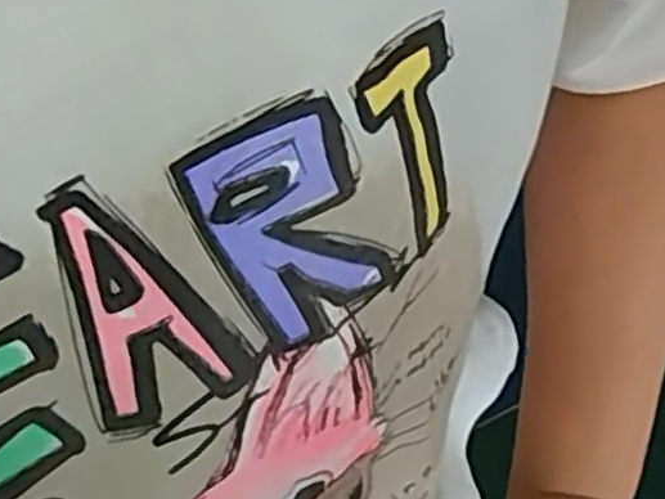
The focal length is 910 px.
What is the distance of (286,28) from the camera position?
0.582 ft

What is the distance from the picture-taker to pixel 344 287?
0.199m

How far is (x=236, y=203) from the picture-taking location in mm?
185

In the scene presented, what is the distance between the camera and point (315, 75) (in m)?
0.180

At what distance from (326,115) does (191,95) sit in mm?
26

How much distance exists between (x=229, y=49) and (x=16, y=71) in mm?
40

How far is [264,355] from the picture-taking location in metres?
0.195

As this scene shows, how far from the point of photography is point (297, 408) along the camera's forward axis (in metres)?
0.212

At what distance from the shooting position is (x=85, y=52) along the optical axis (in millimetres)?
183

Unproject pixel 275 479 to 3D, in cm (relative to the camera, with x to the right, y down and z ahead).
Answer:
(-1.3, 5.8, 23.1)

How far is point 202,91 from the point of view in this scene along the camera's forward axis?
7.15 inches

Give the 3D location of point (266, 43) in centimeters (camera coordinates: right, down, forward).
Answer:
(-1.1, -3.9, 17.8)

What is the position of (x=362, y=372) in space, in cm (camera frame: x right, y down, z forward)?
(0.8, 3.0, 22.3)

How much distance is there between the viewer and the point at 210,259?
0.617ft
